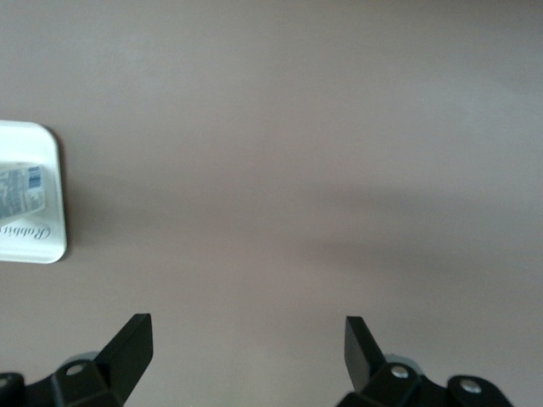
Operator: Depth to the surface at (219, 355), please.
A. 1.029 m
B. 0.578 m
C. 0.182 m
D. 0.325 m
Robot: B. 0.578 m
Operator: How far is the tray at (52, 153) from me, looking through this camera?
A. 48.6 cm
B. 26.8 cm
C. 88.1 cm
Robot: A. 48.6 cm
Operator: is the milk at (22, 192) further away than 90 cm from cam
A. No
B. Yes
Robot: A. No
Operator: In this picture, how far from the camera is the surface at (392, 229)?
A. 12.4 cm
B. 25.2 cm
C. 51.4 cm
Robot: C. 51.4 cm
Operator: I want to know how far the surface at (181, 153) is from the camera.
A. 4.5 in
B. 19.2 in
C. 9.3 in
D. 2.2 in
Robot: B. 19.2 in
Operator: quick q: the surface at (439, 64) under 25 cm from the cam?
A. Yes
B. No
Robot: B. No
